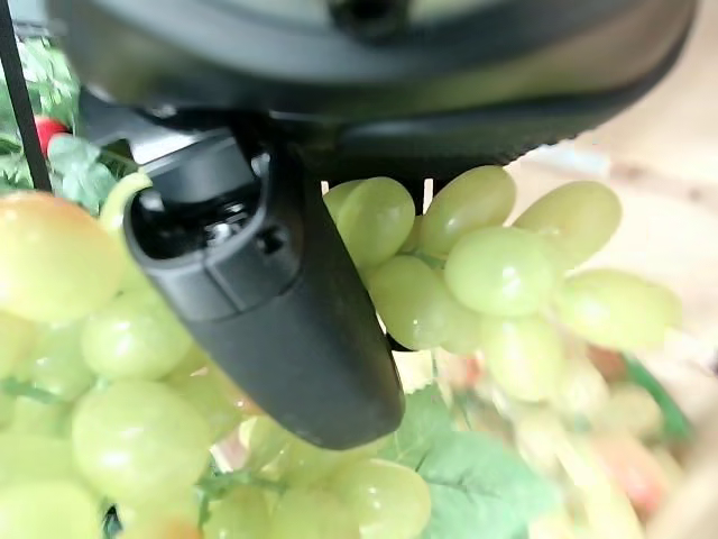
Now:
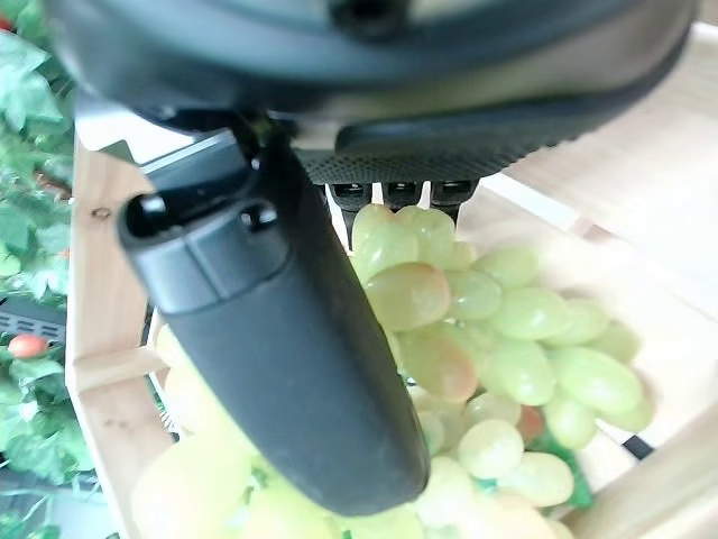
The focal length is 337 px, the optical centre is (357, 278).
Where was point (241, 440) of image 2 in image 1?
hidden
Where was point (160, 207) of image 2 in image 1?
on the gripper
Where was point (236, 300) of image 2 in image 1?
moved
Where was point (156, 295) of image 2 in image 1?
on the gripper
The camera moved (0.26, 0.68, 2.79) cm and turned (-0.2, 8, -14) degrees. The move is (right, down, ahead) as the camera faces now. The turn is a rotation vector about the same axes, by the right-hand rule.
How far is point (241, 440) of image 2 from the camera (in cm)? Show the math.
Match in image 1: hidden, so can't triangulate
Depth by eye ≈ 9.7 cm
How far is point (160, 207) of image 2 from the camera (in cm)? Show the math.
Match in image 1: it moves with the camera, so can't triangulate
Depth by eye ≈ 5.4 cm
